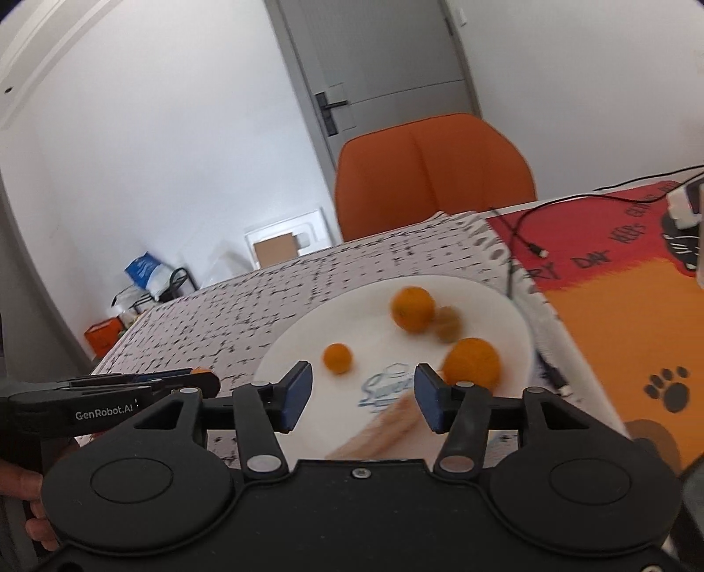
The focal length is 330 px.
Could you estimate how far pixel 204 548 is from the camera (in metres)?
0.033

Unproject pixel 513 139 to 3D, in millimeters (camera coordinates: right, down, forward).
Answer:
(667, -667, 1225)

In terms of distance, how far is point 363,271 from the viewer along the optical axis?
1.378 ft

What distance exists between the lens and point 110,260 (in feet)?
5.956

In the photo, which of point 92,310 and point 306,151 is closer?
point 306,151

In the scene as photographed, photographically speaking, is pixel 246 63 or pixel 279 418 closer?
pixel 279 418

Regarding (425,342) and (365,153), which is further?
(365,153)

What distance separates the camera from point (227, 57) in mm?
1296

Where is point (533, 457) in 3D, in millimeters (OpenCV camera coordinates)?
(35, 34, 54)

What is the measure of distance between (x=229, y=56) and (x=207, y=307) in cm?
155.5

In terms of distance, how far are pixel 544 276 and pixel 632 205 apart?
27.4 cm

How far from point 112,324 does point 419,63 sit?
8.406 ft

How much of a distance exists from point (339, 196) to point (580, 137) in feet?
2.468

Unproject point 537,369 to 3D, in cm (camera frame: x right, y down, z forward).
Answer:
(12.7, 5.6, 20.9)

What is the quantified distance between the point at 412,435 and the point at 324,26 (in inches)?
69.81

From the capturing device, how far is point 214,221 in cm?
173.9

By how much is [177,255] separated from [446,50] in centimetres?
195.2

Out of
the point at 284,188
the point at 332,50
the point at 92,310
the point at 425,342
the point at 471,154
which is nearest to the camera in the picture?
the point at 425,342

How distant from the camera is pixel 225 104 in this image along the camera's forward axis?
142.4 cm

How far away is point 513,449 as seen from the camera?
0.166 m

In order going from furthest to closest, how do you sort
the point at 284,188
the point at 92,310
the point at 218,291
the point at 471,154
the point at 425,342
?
the point at 92,310
the point at 284,188
the point at 471,154
the point at 218,291
the point at 425,342

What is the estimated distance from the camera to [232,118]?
1466 mm

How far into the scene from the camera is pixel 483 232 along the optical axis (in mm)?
407
